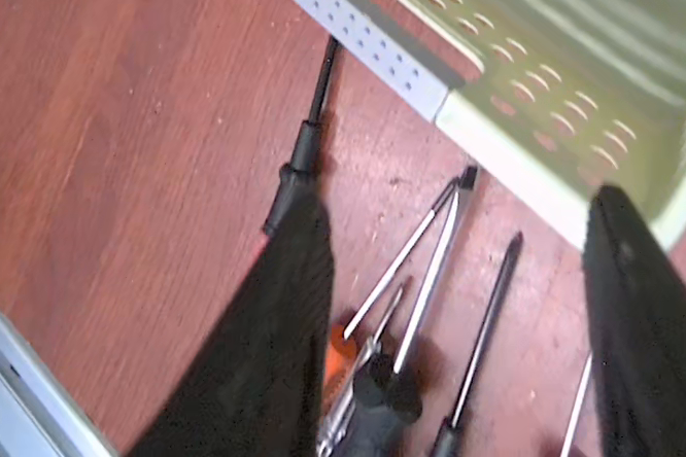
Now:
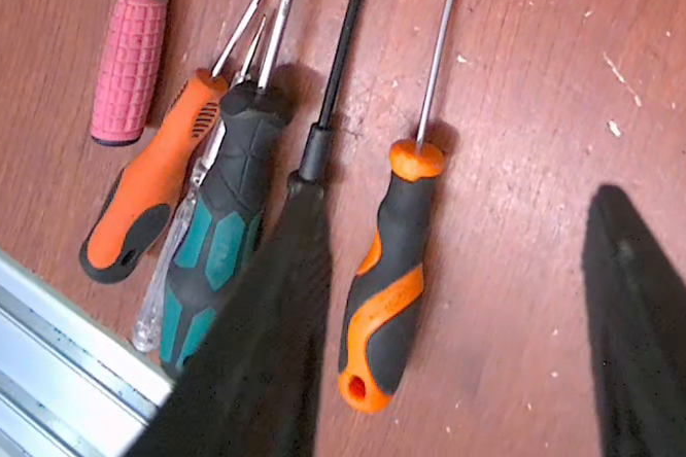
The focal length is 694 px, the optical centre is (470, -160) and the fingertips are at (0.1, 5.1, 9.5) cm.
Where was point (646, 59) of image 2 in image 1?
out of view
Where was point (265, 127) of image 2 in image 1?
[397, 422]
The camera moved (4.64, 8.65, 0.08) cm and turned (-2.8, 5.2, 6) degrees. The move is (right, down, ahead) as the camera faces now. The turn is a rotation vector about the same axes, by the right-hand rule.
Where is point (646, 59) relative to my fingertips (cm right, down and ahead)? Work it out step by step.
Same point in image 1: out of view, so can't triangulate
Depth ≈ 23.4 cm
Right of the camera ≈ 5.9 cm
Down from the camera ≈ 6.9 cm
Offset = (right, down, depth) - fingertips = (5.9, 6.9, 23.4) - (0.1, 5.1, 9.5) = (5.8, 1.8, 13.9) cm
Between the fingers? no
